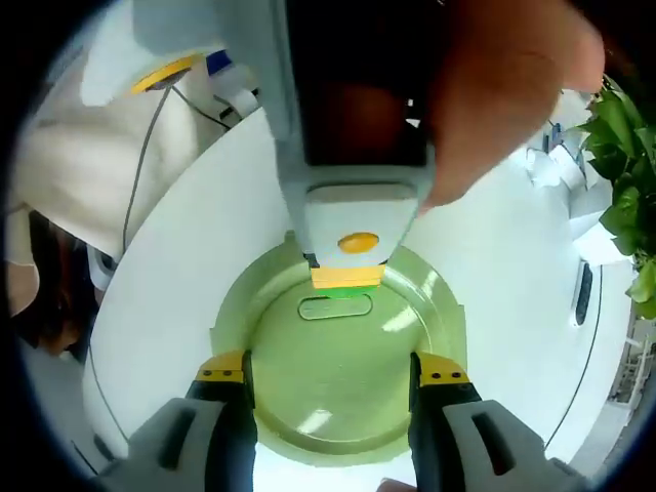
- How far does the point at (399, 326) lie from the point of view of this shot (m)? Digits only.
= 0.123
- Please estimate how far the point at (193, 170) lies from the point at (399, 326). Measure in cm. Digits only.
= 29.7
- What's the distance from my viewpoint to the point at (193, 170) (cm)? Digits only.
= 22.7
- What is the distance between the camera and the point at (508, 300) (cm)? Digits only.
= 19.2
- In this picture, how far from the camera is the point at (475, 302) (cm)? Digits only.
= 19.3
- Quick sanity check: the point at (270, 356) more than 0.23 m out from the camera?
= No
